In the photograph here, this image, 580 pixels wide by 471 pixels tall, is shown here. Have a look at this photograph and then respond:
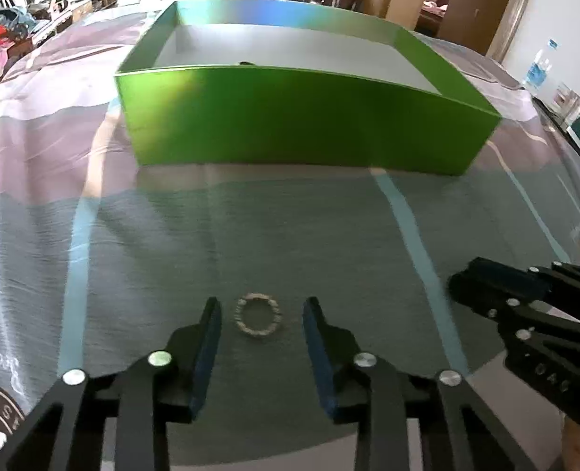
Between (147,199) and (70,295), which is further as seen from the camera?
(147,199)

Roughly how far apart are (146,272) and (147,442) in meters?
0.107

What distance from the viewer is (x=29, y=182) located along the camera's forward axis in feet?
0.486

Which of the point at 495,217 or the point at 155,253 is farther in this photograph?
the point at 495,217

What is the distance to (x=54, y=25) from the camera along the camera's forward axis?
156.9 centimetres

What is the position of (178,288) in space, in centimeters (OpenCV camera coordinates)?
(-5.6, 2.7, 13.7)

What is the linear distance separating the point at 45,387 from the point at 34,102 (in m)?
0.305

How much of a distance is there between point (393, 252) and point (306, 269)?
59mm

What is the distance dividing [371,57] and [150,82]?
11.81 inches

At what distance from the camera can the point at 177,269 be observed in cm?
14.3

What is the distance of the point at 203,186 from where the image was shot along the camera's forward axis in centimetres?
17.5

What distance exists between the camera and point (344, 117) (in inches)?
6.58

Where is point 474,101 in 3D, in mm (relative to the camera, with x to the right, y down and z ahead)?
(168, -117, 201)

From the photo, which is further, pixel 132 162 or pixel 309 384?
pixel 132 162

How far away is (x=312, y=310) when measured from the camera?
0.110m

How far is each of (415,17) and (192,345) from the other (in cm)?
251.0

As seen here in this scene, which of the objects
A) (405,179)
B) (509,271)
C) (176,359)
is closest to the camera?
(176,359)

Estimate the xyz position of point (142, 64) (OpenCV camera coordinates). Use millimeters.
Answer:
(-99, -120, 157)

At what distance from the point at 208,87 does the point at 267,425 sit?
0.170 m

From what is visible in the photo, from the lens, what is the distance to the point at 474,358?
143mm

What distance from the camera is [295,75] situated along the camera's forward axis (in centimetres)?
13.7

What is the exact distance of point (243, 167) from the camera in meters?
0.190

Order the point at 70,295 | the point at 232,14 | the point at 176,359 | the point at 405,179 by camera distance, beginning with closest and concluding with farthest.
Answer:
the point at 176,359, the point at 70,295, the point at 405,179, the point at 232,14
